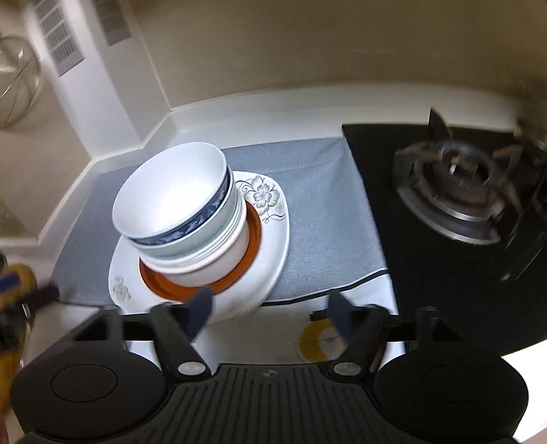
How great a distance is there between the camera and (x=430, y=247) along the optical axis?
24.8 centimetres

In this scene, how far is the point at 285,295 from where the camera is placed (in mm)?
245

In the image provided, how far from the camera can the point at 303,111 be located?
50.5 centimetres

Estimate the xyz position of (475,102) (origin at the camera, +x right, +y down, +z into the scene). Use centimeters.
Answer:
(45.1, -27.2, 41.0)

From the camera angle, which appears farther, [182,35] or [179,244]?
[182,35]

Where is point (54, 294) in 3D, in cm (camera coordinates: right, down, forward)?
(-33.3, 10.7, 28.4)

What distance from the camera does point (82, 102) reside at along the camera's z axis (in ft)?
1.18

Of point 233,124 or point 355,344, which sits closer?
point 355,344

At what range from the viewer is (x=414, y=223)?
27.3 cm

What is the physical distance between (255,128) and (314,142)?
0.14 meters

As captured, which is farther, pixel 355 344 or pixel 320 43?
pixel 320 43

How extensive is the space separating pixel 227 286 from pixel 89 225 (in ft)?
1.02

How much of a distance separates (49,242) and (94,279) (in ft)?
0.53

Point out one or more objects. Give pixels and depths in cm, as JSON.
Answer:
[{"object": "flowered plate", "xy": [269, 247], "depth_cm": 25.7}]

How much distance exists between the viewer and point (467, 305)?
0.20 metres

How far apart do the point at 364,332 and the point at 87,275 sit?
1.246 ft

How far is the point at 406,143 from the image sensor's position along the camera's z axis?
0.38m

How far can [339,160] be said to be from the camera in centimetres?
35.6
